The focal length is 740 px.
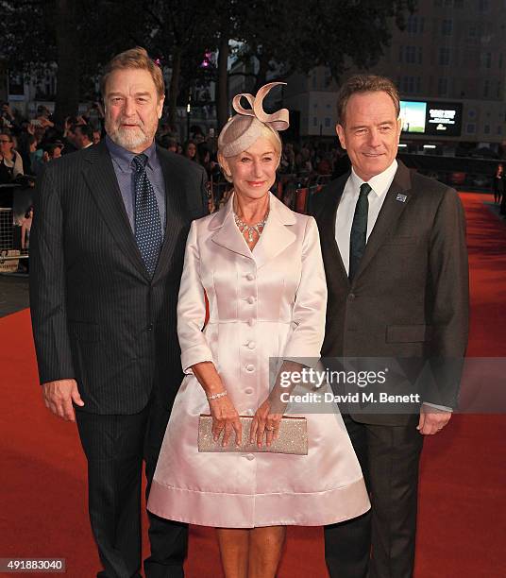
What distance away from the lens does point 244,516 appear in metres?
2.67

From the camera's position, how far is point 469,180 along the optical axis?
36531 mm

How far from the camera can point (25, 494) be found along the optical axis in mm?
4297

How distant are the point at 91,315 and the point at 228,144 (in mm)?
907

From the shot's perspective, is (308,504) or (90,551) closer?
(308,504)

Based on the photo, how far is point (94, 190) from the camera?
2.93m

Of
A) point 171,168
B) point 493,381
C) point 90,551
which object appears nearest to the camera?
point 171,168

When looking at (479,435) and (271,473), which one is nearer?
(271,473)

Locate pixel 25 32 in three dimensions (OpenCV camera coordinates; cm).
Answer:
(-940, -1061, 3072)

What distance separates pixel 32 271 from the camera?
2916mm

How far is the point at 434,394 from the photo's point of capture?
2.80 meters

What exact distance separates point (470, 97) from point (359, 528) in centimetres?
6672

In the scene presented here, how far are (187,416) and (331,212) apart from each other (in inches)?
37.7

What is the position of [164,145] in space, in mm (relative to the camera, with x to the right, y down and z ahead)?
(-1551, -2514, 13039)

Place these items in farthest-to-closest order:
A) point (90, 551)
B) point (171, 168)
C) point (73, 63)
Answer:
1. point (73, 63)
2. point (90, 551)
3. point (171, 168)

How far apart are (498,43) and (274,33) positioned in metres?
50.9

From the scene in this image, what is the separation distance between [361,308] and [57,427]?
327 centimetres

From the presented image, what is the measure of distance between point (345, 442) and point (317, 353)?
0.34m

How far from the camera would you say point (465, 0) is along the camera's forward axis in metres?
63.0

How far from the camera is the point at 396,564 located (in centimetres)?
289

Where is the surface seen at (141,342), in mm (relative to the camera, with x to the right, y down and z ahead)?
(-450, 215, 2986)

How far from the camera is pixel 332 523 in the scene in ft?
8.71

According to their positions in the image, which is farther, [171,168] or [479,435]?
[479,435]
